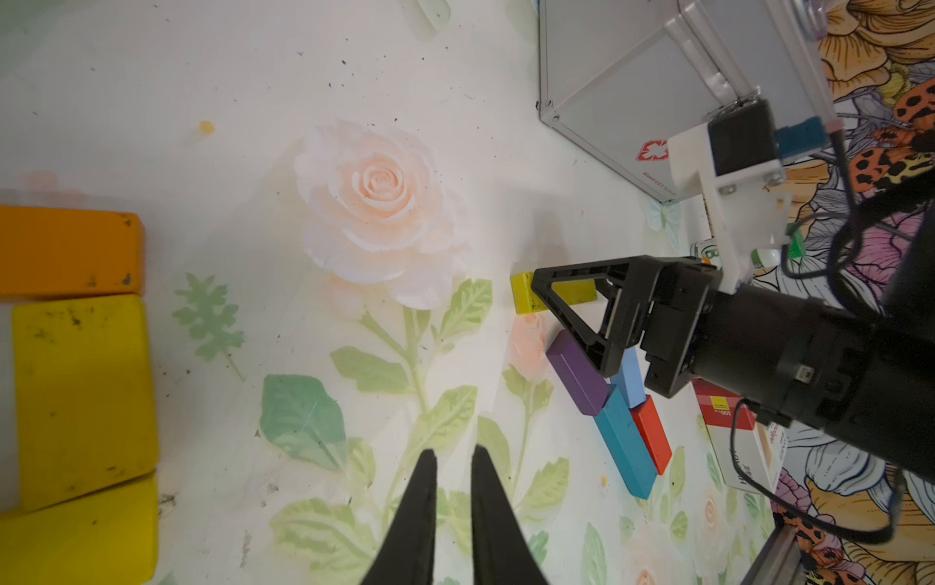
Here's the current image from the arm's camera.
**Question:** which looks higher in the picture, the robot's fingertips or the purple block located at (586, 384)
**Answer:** the purple block located at (586, 384)

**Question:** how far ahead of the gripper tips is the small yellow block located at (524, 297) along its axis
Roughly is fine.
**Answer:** 15 centimeters

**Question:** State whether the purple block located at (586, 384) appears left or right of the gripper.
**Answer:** right

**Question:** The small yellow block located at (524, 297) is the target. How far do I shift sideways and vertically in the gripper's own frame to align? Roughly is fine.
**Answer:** right by 5 centimeters, down by 3 centimeters

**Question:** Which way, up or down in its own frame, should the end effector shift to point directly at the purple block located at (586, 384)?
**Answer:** down

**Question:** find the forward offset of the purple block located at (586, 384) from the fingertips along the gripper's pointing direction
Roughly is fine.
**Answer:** 13 centimeters

